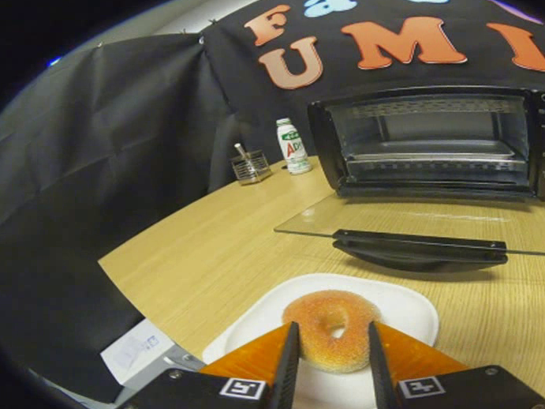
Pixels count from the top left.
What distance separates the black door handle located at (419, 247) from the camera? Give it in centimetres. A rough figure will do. 18 cm.
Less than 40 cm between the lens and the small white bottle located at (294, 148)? No.
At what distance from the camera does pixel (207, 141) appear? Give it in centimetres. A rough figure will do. 128 cm.
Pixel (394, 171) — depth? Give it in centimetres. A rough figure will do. 34 cm.
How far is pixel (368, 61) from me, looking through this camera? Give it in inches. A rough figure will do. 30 in.
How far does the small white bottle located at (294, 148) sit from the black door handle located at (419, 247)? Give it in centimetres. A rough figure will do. 61 cm.
